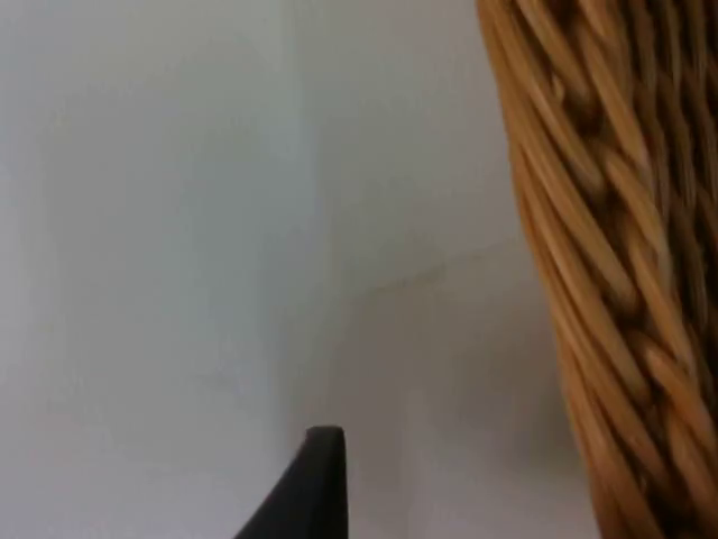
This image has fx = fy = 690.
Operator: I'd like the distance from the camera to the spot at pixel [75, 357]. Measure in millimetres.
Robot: 157 mm.
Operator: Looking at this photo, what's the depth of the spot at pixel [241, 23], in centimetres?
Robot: 17.0 cm.
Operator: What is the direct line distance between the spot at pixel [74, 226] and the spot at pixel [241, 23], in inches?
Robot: 2.5 in.
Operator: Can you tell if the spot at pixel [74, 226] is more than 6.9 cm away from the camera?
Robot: Yes.
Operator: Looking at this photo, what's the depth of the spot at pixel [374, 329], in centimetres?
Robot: 16.0 cm.
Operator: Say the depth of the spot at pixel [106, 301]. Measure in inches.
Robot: 6.2 in.
